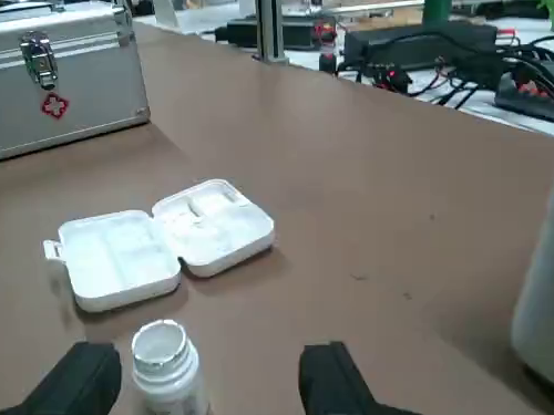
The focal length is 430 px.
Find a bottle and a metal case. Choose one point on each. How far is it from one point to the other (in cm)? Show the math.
Bottle: at (166, 373), depth ≈ 19.5 cm
Metal case: at (33, 73), depth ≈ 51.5 cm
Gap in the image plane ≈ 32.6 cm
Depth gap = 51.5 − 19.5 = 32.0 cm
Total distance = √(gap in the image plane² + depth gap²) = √(32.6² + 32.0²) = 45.7 cm
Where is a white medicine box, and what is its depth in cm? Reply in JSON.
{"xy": [118, 257], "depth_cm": 32.9}
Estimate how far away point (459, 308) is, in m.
0.273
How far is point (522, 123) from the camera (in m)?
0.533
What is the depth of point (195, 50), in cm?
104.4
